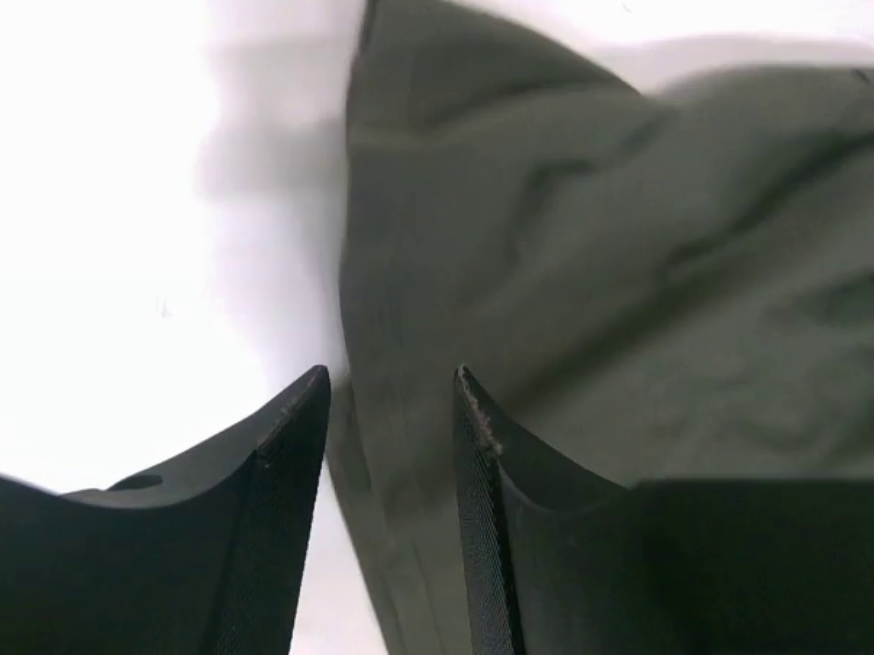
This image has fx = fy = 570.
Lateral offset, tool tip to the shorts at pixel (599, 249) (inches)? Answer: For the shorts at pixel (599, 249): 3.3 inches to the right.
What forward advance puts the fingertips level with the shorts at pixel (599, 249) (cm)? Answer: Roughly 9.1 centimeters ahead of the tips.
